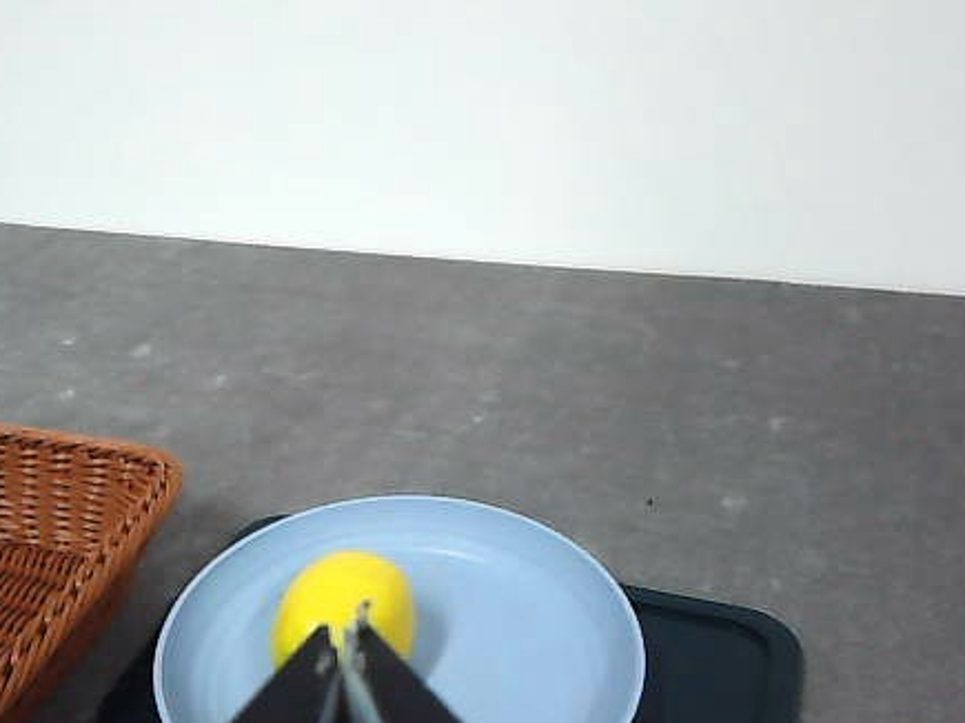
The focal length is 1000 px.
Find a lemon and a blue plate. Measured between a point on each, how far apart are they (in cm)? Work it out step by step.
Lemon: pixel (347, 584), depth ≈ 39.4 cm
Blue plate: pixel (529, 648), depth ≈ 42.2 cm
Offset across the image ≈ 8.3 cm
Depth offset = 42.2 − 39.4 = 2.8 cm
Distance = √(offset across the image² + depth offset²) = √(8.3² + 2.8²) = 8.8 cm
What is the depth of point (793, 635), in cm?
42.1
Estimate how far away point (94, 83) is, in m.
0.829
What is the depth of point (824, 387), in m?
0.593
